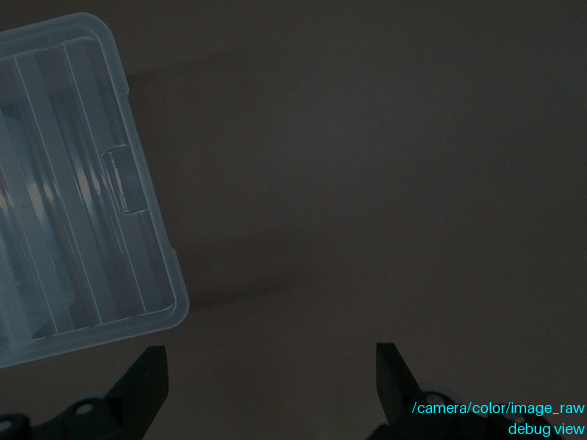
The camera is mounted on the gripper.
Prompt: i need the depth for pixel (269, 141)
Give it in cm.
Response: Approximately 60.7 cm.

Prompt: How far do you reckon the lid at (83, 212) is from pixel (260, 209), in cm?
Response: Approximately 30.5 cm.

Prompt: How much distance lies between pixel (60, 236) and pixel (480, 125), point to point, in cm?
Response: Approximately 75.3 cm.

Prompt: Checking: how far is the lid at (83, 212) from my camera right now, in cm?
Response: Approximately 60.8 cm.

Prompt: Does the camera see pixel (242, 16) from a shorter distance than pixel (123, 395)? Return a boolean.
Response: False

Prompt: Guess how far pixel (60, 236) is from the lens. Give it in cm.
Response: Approximately 61.9 cm.

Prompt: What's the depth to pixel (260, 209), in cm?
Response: Approximately 62.1 cm.

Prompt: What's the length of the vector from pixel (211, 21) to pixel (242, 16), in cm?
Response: Approximately 5.2 cm.

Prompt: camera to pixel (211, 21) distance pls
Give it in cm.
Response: Approximately 58.1 cm.

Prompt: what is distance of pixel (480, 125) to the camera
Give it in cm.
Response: Approximately 60.2 cm.

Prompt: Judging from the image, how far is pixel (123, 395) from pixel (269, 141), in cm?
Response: Approximately 52.9 cm.

